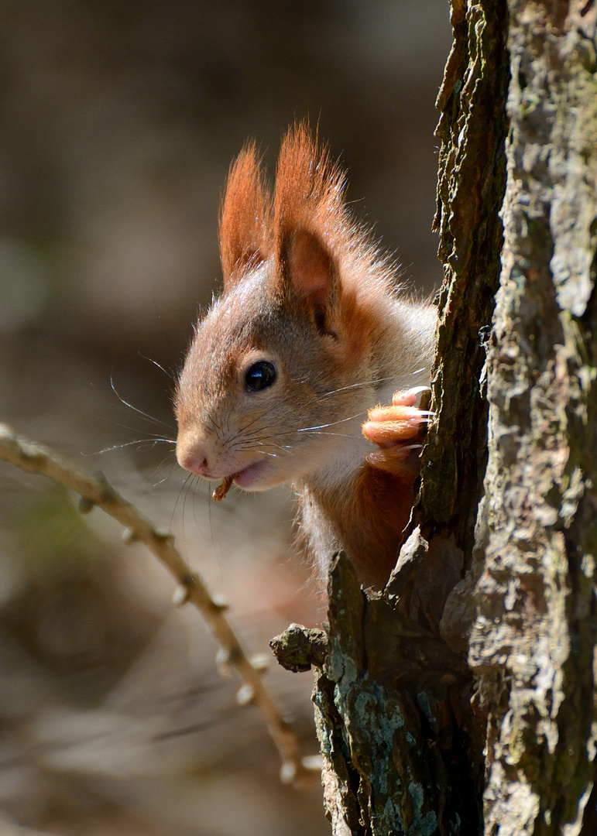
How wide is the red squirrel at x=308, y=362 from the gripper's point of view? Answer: Approx. 6.8 centimetres
